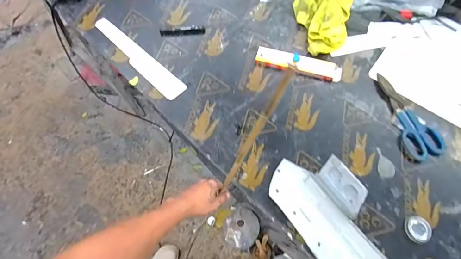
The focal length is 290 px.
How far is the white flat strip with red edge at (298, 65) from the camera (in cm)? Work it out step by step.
Edge pixels: (256, 53), (341, 74)
Real size ≈ 24.7 cm
Size in pixels = √((341 − 256)² + (74 − 53)²) = 88 px
Depth = focal length × real size / size in pixels = 290 × 24.7 / 88 = 81.4 cm
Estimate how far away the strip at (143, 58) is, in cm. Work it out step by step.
Edge pixels: (95, 22), (180, 94)
Real size ≈ 31.6 cm
Size in pixels = √((180 − 95)² + (94 − 22)²) = 111 px
Depth = focal length × real size / size in pixels = 290 × 31.6 / 111 = 82.6 cm
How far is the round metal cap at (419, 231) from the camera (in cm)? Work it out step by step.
Edge pixels: (418, 215), (418, 243)
Real size ≈ 6.0 cm
Size in pixels = 243 − 215 = 28 px
Depth = focal length × real size / size in pixels = 290 × 6.0 / 28 = 62.1 cm
